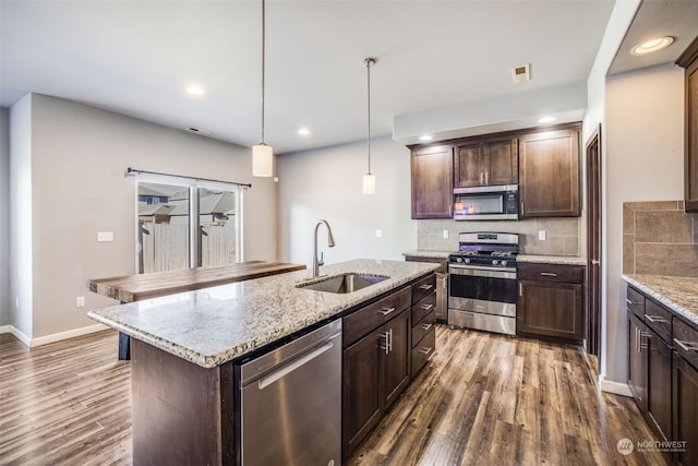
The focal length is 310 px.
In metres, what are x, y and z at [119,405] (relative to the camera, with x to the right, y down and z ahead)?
(-1.64, 1.23, 2.22)

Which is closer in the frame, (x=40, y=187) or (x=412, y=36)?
(x=412, y=36)

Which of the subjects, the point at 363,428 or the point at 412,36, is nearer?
the point at 363,428

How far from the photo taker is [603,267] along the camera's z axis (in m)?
2.41

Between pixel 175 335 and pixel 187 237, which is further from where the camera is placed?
pixel 187 237

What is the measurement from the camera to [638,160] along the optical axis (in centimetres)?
223

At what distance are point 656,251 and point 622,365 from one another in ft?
2.84

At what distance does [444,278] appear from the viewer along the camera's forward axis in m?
3.84

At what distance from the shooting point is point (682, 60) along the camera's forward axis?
206 centimetres

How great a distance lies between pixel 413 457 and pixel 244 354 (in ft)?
4.20

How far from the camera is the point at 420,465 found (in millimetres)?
1653

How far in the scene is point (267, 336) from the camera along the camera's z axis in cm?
109

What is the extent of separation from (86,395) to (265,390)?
7.24 feet

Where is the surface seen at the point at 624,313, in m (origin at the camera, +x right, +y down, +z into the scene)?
(2.01, 0.59, 2.27)

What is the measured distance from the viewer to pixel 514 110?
10.9ft

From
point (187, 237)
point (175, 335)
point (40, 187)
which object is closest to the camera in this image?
point (175, 335)

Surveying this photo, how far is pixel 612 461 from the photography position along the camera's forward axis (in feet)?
5.48

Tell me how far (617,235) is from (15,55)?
4.93m

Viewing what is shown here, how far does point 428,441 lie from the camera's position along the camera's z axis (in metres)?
1.84

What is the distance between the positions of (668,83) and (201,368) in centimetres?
328

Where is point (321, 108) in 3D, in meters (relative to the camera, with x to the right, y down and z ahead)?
(-0.33, -1.49, 3.71)

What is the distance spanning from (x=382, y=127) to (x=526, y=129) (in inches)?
70.6

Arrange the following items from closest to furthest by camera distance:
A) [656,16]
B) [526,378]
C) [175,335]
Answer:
[175,335] < [656,16] < [526,378]
